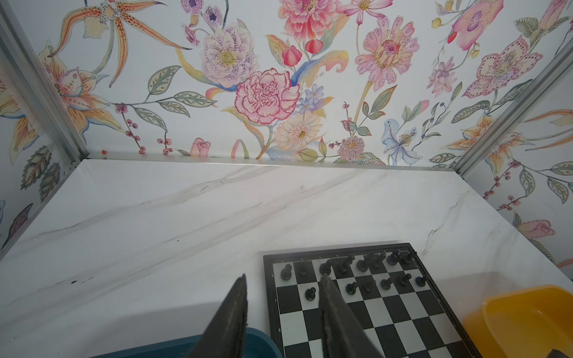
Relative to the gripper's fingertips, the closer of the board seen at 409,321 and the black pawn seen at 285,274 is the black pawn.
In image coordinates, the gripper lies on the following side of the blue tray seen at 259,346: right.
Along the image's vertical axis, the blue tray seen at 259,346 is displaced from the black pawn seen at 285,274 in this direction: down.
